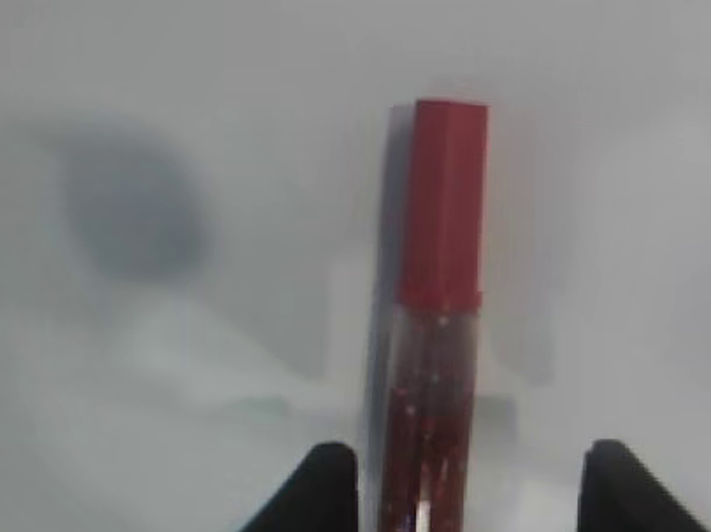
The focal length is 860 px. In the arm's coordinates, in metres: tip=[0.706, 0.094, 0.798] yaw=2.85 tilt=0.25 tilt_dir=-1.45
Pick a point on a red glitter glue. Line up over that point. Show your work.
Red glitter glue: pixel (436, 411)
Going straight down, the gripper lands at: (478, 445)
Error right in the picture ≈ -0.006 m
Error up in the picture ≈ 0.007 m
Picture right, in the arm's axes = (cos(yaw), sin(yaw)) = (cos(2.85), sin(2.85)) = (-0.958, 0.287)
Picture up, in the arm's axes = (-sin(yaw), cos(yaw)) = (-0.287, -0.958)
Move = error right × picture right + error up × picture up = -0.006 × (-0.958, 0.287) + 0.007 × (-0.287, -0.958) = (0.004, -0.008) m
Goal = tip + move = (0.706, 0.094) + (0.004, -0.008) = (0.710, 0.086) m
Length of the move = √(0.004² + (-0.008)²) = 0.009 m
Lined up before moving (within 0.02 m)? 0.009 < 0.02, so yes
